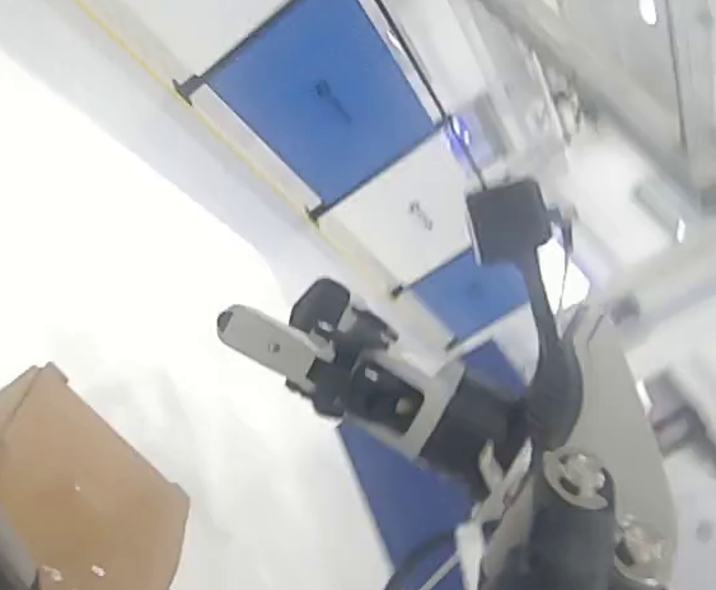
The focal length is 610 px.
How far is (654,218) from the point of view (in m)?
6.519

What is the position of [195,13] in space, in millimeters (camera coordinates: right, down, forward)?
(-858, -1510, 3126)

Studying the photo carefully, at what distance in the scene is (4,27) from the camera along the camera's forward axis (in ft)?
6.430

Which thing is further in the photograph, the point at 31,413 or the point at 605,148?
the point at 605,148

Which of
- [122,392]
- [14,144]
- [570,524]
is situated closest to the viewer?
[570,524]

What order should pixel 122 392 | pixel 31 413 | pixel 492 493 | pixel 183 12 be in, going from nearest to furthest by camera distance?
pixel 31 413, pixel 492 493, pixel 122 392, pixel 183 12

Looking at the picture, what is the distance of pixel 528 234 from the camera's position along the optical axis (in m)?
0.283

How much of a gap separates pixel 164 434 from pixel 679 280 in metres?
5.795

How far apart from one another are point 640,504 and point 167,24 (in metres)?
3.534

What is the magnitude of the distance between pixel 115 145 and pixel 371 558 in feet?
1.542

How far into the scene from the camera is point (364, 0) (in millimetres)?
3408

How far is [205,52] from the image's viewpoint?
3303mm

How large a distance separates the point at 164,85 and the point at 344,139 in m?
1.300

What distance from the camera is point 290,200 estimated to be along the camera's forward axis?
4.336 metres

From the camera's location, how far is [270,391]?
0.584m

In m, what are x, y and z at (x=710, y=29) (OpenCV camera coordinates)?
(3.155, -2.383, 5.846)

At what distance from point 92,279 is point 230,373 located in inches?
6.35

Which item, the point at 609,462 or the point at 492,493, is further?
the point at 492,493

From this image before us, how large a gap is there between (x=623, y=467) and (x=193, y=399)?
1.287ft

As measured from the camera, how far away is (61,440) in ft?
0.619

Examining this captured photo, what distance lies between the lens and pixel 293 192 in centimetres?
431.3

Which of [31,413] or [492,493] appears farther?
[492,493]

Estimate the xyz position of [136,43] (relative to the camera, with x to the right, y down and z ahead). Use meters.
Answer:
(-1.193, -1.375, 3.145)
